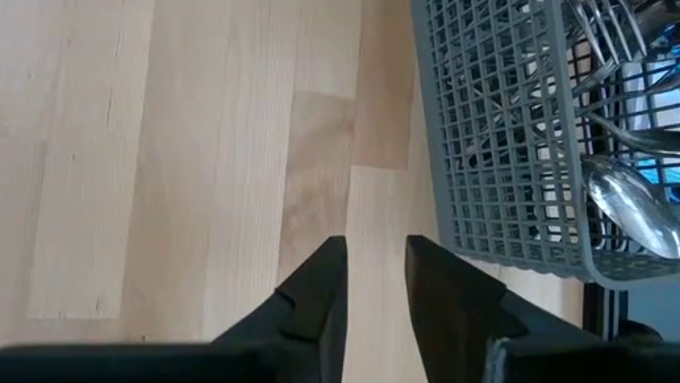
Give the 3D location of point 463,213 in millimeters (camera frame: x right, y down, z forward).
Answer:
(90, 16, 312)

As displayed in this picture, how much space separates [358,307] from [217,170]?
137 millimetres

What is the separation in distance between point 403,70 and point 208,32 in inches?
5.72

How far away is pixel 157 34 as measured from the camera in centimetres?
26.6

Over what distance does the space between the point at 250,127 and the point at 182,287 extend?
111 mm

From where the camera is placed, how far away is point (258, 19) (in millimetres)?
290

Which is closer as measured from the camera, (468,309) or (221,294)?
(468,309)

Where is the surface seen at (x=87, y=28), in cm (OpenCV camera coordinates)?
(-15.0, -9.6, 25.1)

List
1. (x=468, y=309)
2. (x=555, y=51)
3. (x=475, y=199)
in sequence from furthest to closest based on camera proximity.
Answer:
1. (x=475, y=199)
2. (x=555, y=51)
3. (x=468, y=309)

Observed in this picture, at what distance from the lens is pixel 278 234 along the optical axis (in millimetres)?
289

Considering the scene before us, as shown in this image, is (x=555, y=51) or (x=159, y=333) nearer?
(x=555, y=51)

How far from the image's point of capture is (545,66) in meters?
0.23

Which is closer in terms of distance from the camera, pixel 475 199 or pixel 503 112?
pixel 503 112

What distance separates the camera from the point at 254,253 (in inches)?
11.11

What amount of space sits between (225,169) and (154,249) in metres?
0.07

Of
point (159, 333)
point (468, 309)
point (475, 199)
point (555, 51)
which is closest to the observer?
point (468, 309)

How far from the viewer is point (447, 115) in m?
0.31

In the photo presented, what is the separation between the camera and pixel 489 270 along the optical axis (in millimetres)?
354

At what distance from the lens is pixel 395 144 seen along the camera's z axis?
327mm

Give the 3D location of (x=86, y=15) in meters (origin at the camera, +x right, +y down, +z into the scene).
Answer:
(-0.150, -0.104, 0.251)

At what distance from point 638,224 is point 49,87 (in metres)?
0.33

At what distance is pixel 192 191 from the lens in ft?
0.88

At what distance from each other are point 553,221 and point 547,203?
0.42 inches
